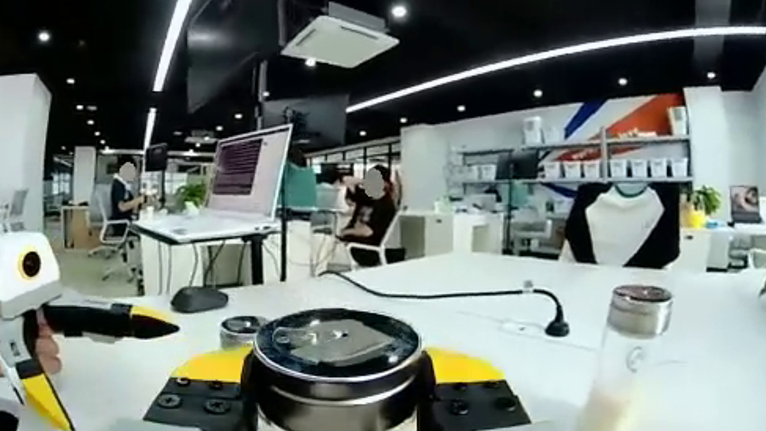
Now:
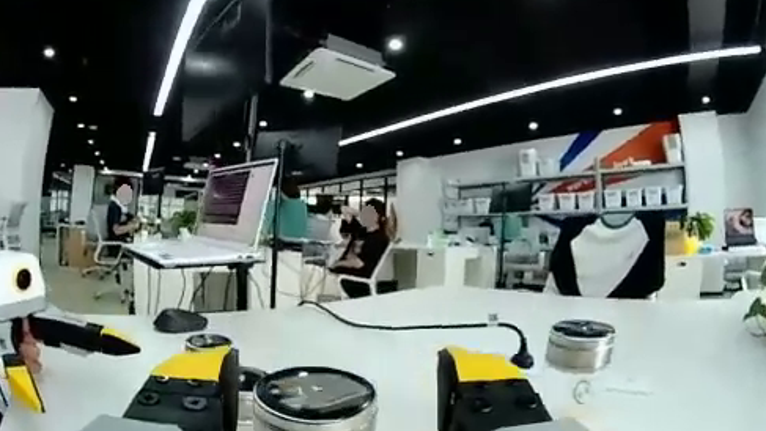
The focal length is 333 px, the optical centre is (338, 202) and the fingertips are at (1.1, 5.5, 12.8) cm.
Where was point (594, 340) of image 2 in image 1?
[656, 305]
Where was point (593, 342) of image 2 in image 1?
[655, 306]
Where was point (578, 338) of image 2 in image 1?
[643, 303]
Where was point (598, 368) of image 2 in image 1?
[658, 334]
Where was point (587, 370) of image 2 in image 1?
[651, 335]
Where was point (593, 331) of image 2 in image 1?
[654, 295]
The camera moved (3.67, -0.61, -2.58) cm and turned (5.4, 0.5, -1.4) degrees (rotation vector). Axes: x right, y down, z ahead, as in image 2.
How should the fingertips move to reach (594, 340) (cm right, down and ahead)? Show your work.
Match in image 1: (656, 305)
Lens distortion: too large to triangulate
Depth ≈ 14.9 cm
Right of the camera ≈ 16.1 cm
Down from the camera ≈ 8.7 cm
Offset = (right, down, depth) - fingertips = (16.1, 8.7, 14.9) - (1.1, 5.5, 12.8) = (15.0, 3.2, 2.1) cm
Would the fingertips close on that exact spot? no
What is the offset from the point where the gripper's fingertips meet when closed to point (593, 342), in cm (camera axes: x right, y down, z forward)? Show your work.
Match in image 1: (655, 306)
Lens distortion: too large to triangulate
Depth ≈ 14.9 cm
Right of the camera ≈ 16.1 cm
Down from the camera ≈ 8.8 cm
Offset = (right, down, depth) - fingertips = (16.1, 8.8, 14.9) - (1.1, 5.5, 12.8) = (15.0, 3.3, 2.1) cm
Would the fingertips close on that exact spot? no
